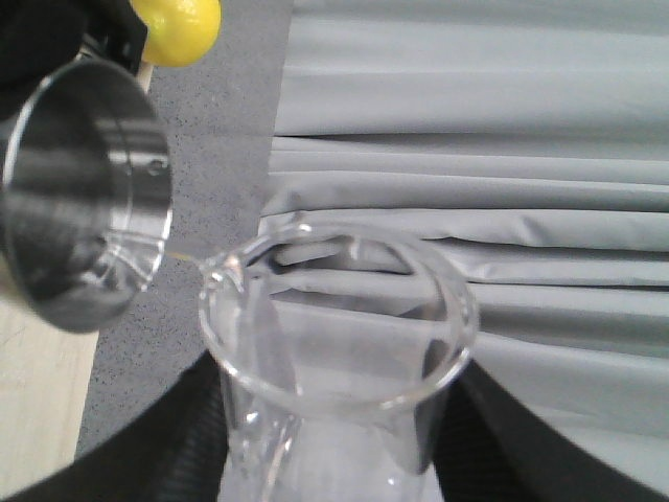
From this vantage point, how far off is the spot at (78,190)?
10.1 cm
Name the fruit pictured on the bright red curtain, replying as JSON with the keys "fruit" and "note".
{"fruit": null, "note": "The curtain is plain grey, not bright red, and has no fruit pictured on it."}
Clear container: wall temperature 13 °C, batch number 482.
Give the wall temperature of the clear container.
13 °C
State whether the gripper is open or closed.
closed around the clear container
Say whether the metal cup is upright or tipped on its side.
tipped on its side
